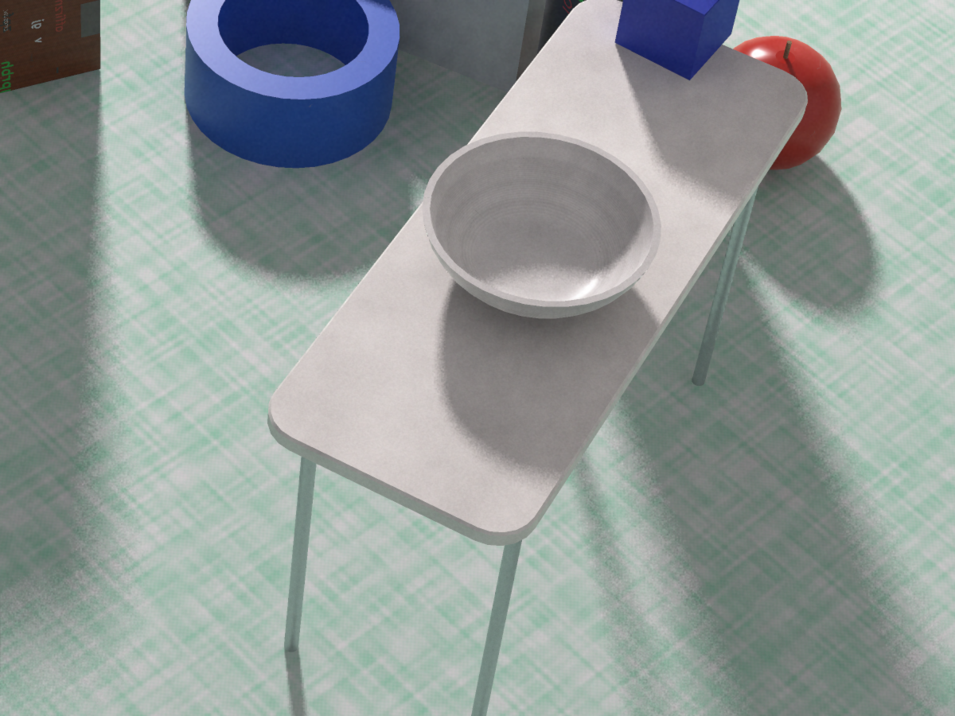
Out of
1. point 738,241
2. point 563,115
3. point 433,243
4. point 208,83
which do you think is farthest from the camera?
point 208,83

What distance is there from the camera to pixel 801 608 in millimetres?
1153

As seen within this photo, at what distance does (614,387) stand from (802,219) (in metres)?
0.35

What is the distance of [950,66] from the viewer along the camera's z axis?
1.40 meters

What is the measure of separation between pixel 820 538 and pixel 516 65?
0.31 metres

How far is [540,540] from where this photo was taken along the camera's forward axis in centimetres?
116.2

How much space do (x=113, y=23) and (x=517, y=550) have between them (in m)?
0.49

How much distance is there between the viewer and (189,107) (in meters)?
1.31

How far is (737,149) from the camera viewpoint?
108.3 cm

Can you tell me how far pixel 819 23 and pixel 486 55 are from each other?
199mm

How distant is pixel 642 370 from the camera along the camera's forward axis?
1235 mm

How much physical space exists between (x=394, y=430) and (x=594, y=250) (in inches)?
4.86

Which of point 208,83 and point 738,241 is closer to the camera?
point 738,241

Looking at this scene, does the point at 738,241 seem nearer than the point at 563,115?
No

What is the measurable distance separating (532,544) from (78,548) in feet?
0.66

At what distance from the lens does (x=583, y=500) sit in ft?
3.87

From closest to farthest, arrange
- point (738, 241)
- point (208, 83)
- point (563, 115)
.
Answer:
point (563, 115)
point (738, 241)
point (208, 83)

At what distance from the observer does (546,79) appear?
1.10 metres

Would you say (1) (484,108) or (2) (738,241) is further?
(1) (484,108)

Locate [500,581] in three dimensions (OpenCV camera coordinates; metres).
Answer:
(0.009, 0.087, 1.001)

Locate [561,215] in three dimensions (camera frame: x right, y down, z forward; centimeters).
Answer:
(3.4, -5.7, 104.0)

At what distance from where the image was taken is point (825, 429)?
122.3 cm

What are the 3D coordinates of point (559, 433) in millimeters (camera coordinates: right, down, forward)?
(31, 28, 973)
